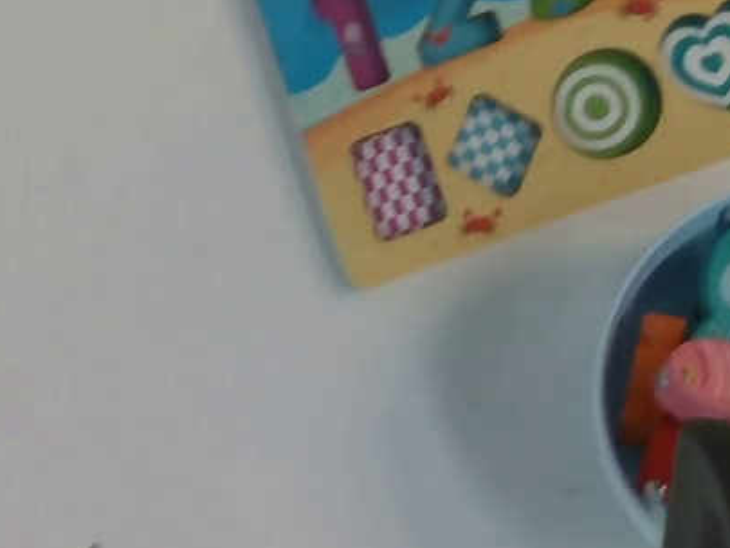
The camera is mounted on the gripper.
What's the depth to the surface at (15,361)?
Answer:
About 36.9 centimetres.
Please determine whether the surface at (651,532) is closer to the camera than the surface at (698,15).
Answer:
Yes.
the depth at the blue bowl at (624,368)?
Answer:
About 34.3 centimetres.
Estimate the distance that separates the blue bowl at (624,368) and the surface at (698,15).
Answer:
About 11.9 centimetres.
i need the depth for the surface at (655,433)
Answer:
About 33.0 centimetres.
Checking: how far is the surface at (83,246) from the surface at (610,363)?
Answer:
About 17.8 centimetres.
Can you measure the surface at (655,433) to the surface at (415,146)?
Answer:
About 11.8 centimetres.
